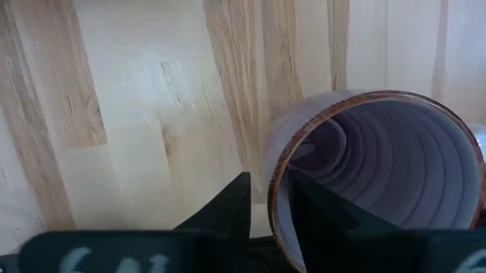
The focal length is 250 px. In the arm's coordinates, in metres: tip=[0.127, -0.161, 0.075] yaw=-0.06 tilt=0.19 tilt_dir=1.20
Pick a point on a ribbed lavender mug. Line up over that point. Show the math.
Ribbed lavender mug: at (427, 177)
Where the gripper would land: (251, 142)
Error right in the image ≈ 0.075 m
Error up in the image ≈ 0.000 m
Image right, in the arm's axes = (cos(yaw), sin(yaw)) = (cos(-0.06), sin(-0.06)) = (0.998, -0.060)
Image up, in the arm's axes = (-sin(yaw), cos(yaw)) = (0.060, 0.998)
Move = error right × image right + error up × image up = 0.075 × (0.998, -0.060) + 0.000 × (0.060, 0.998) = (0.075, -0.004) m
Target = tip + move = (0.127, -0.161) + (0.075, -0.004) = (0.202, -0.165) m
Length of the move = √(0.075² + (-0.004)²) = 0.075 m
Lined up to begin with (within 0.02 m)? 0.075 ≥ 0.02, so no
